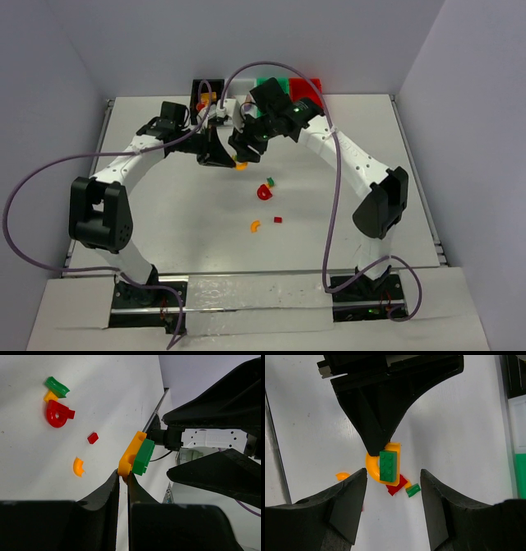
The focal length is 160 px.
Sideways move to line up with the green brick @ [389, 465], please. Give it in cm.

left by 0.5

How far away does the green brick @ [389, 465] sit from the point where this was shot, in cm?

16.5

